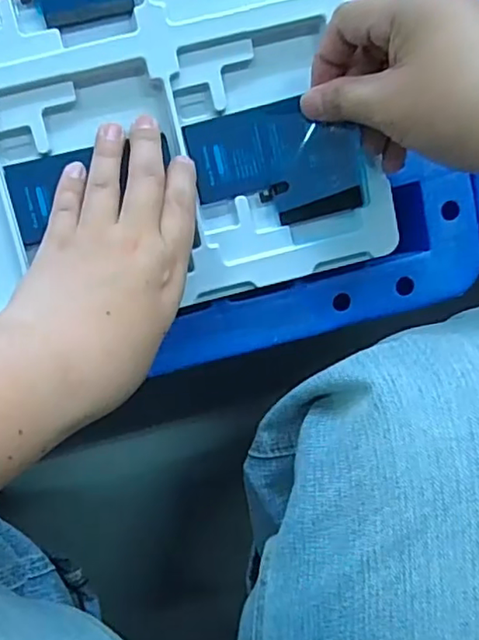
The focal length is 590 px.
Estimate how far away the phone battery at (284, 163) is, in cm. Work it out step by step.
Edges: (188, 152), (362, 152)
Physical span: about 9.8 cm
Apparent span = 362 - 188 = 174 px
Depth = focal length * physical span / apparent span = 590 * 9.8 / 174 = 33.2 cm
